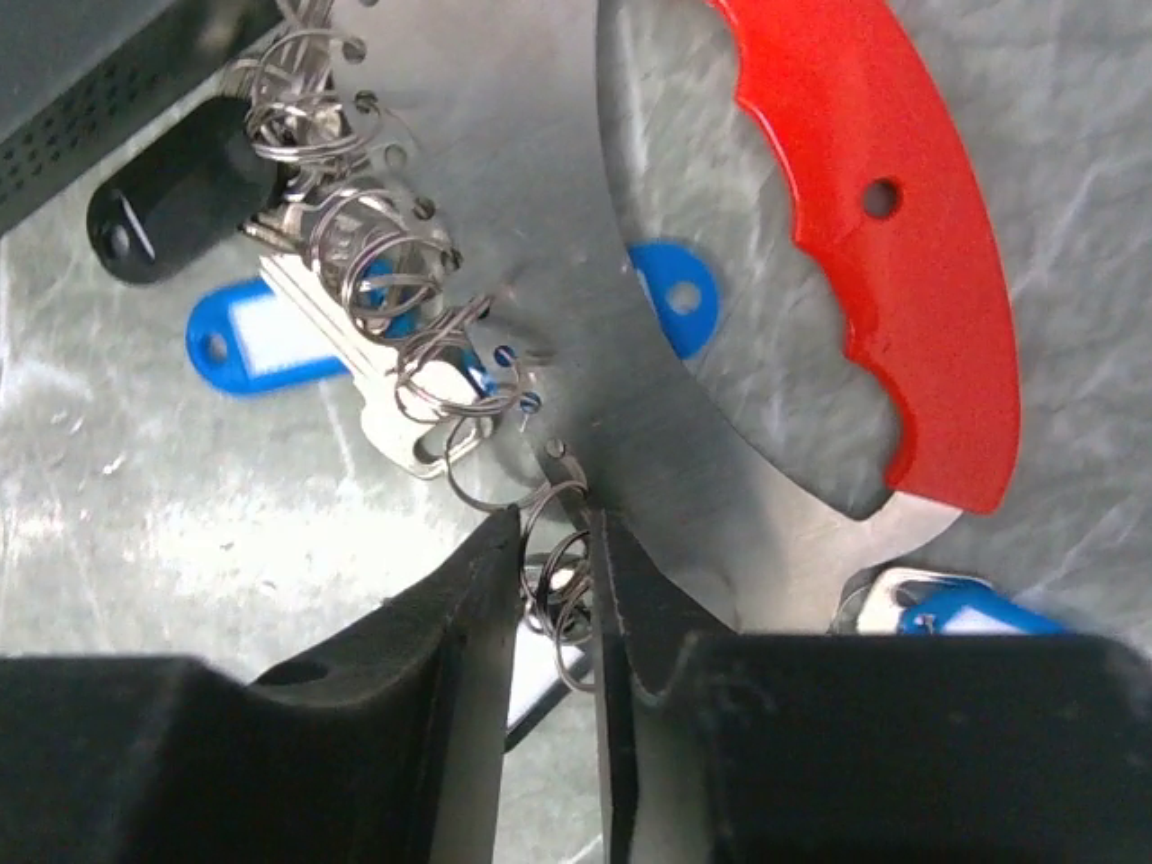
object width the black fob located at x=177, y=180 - 2.1 cm
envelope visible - No
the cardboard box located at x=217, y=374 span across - Cardboard box not visible
